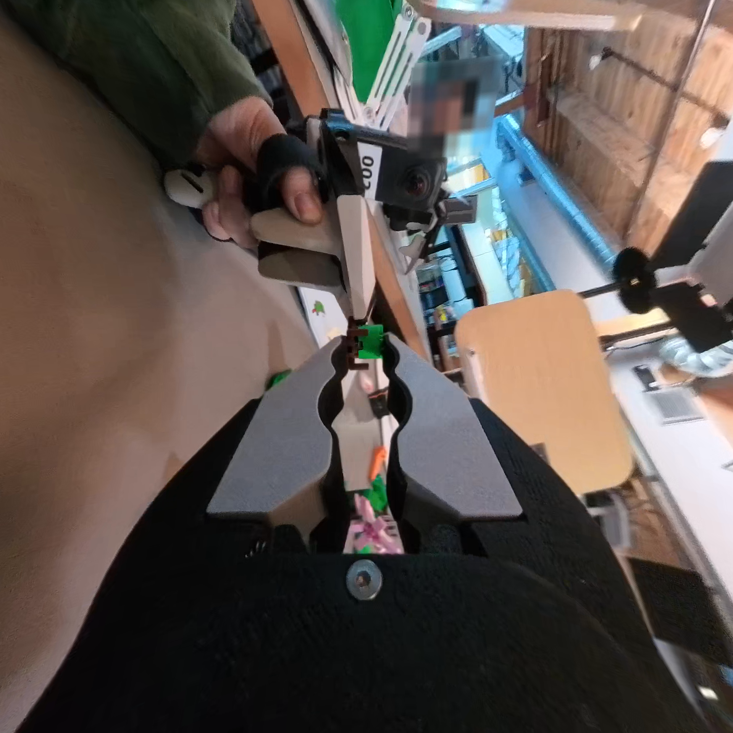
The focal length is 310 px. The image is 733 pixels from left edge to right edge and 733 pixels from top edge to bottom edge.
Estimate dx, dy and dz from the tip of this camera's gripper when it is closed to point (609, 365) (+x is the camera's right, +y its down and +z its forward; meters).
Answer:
(2.923, 0.007, 3.546)

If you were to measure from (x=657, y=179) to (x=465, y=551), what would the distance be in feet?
15.895

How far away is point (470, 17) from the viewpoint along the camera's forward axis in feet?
1.012

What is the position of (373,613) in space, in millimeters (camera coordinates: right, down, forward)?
(1, 37, 46)

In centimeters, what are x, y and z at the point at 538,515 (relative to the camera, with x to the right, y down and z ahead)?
(3.5, 3.1, 6.3)

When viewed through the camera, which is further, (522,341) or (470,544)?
(522,341)

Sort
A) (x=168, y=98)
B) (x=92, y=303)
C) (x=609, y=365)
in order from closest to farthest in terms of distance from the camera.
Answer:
(x=92, y=303) < (x=168, y=98) < (x=609, y=365)

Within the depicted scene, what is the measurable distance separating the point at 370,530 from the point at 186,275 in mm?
235

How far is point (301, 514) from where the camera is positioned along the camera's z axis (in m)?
0.068

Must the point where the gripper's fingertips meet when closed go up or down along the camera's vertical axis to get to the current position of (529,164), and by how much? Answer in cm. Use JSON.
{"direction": "up", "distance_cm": 322.7}

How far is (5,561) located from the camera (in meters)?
0.096

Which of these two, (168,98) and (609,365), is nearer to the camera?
(168,98)

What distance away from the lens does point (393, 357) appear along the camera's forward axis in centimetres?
11.8

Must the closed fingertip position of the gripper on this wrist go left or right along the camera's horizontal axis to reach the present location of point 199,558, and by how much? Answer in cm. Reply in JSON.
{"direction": "left", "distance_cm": 3.0}

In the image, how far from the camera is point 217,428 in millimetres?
187

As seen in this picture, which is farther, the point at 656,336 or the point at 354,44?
the point at 656,336

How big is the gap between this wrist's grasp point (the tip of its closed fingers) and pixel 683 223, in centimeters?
78.1

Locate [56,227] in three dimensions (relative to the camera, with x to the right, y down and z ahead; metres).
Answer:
(-0.132, -0.059, 0.131)

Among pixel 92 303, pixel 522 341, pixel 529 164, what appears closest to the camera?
pixel 92 303

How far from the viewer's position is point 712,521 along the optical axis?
9.094 ft

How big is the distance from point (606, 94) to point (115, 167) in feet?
19.910

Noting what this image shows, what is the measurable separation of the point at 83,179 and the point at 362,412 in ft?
1.147

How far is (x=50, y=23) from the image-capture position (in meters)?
0.138

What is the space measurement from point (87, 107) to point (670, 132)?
4989 mm

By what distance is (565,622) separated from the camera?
0.045 meters

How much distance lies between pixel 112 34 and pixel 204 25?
0.142 feet

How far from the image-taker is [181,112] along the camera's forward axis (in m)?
0.169
